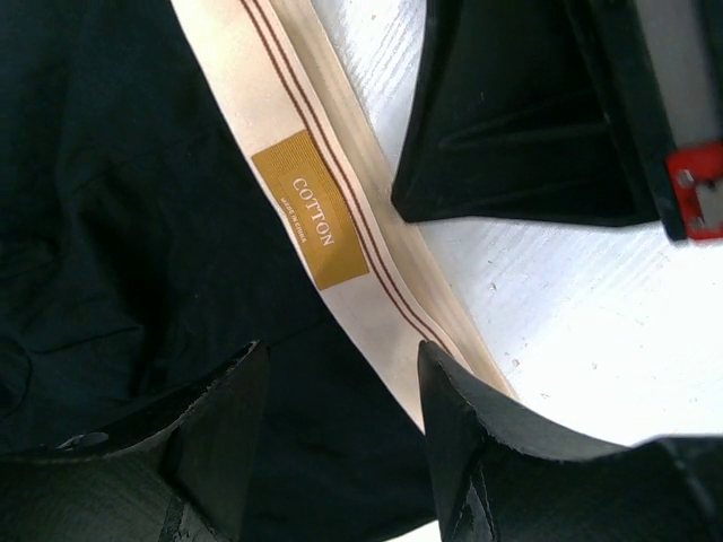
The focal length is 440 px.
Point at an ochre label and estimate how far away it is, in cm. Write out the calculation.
Location: (292, 168)
Edge pixels: (279, 143), (349, 279)
Size in the image = sqrt((349 - 279)^2 + (279 - 143)^2) = 153 px
True size: about 5.5 cm
Distance from the camera = focal length * true size / size in the image = 440 * 5.5 / 153 = 15.8 cm
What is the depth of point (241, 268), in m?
0.176
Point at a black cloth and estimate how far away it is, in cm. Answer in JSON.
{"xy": [149, 260], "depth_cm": 17.4}
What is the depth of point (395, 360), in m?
0.188
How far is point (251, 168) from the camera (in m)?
0.164
